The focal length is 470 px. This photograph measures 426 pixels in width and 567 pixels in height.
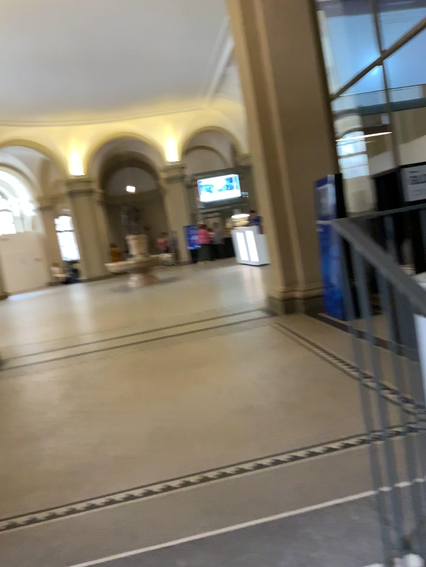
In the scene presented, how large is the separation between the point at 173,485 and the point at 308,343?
7.24 ft

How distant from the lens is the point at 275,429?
238 centimetres

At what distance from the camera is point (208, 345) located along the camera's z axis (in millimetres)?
4480

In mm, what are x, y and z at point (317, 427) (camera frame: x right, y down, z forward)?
(506, 713, 2322)

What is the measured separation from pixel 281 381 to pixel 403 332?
7.02 feet

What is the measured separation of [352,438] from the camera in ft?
6.86

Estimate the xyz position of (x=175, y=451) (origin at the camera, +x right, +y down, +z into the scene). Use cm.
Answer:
(-19, 83, 232)

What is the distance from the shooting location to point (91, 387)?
3.73 m

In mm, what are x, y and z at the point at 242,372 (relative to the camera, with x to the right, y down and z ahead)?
(204, 660, 3467)

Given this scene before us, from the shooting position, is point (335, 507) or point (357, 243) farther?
point (335, 507)

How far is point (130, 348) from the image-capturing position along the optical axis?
4977 millimetres

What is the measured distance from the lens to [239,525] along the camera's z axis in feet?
5.43

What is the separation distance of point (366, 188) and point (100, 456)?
2.61 m

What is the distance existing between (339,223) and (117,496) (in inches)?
58.7

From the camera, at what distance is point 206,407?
9.42 ft

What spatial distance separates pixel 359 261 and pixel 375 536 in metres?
0.91

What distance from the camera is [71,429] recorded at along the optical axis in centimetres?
288

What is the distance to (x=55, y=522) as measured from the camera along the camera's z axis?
1890 millimetres

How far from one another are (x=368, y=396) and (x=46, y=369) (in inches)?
127
